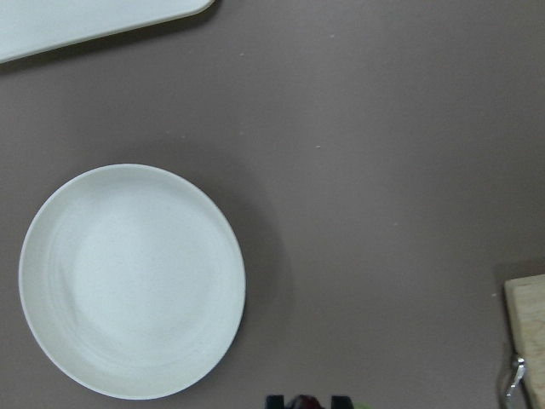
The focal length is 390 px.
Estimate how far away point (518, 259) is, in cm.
32.4
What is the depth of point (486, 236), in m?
0.33
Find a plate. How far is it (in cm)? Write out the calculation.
Location: (133, 280)
Opposite edges: (18, 282), (245, 282)
Size in the image = 245 − 18 = 227 px
True size ≈ 20.4 cm
Depth = focal length × true size ÷ size in the image = 390 × 20.4 ÷ 227 = 35.0 cm
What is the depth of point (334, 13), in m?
0.33
